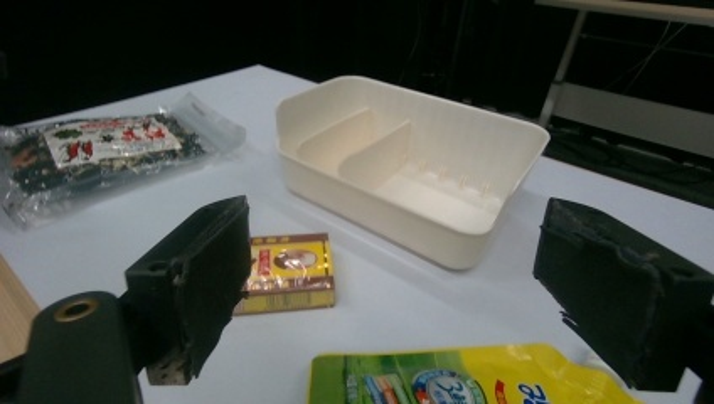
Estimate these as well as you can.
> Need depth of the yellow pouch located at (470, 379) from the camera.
I'd estimate 21.4cm.
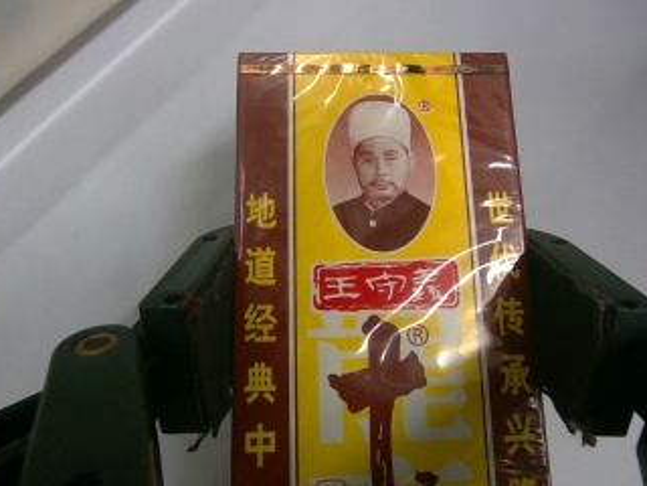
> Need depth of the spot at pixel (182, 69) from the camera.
I'd estimate 13.8cm.
